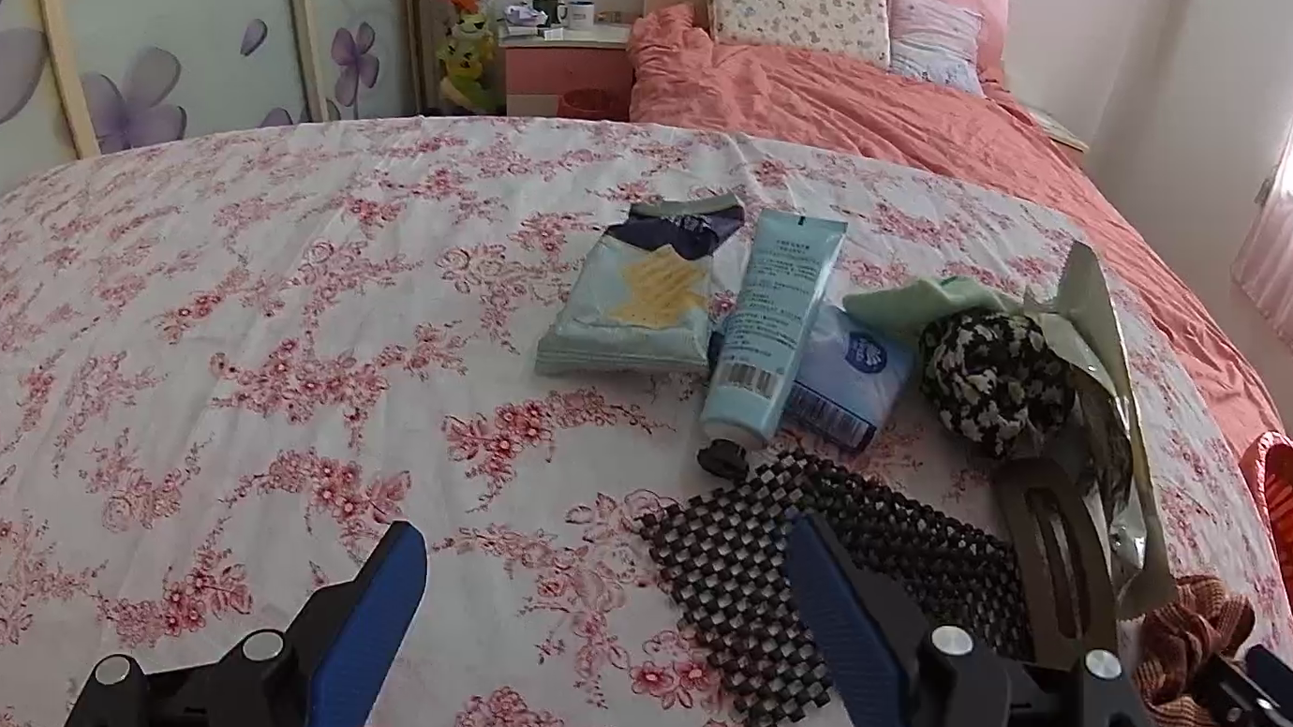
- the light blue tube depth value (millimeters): 217
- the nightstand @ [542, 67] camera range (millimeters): 1714
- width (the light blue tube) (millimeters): 28
